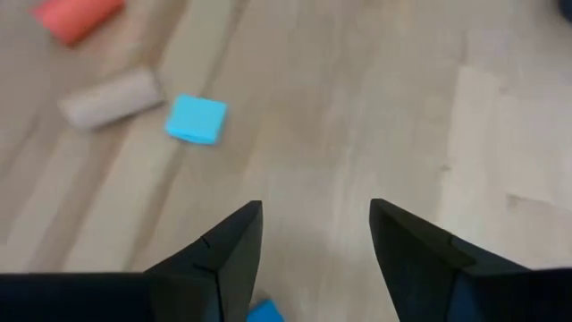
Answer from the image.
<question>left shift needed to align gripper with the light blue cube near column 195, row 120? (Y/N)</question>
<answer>Y</answer>
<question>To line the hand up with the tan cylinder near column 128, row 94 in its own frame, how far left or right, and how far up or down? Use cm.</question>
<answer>12.0 centimetres left and 3.1 centimetres up</answer>
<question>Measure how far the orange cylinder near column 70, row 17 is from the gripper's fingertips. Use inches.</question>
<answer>9.5 inches</answer>
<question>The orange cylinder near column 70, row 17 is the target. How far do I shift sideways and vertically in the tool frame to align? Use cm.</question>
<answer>17.4 centimetres left and 8.2 centimetres up</answer>
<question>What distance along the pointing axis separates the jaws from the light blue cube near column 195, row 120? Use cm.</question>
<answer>10.0 centimetres</answer>
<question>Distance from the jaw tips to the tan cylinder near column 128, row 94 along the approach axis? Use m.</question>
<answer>0.103 metres</answer>
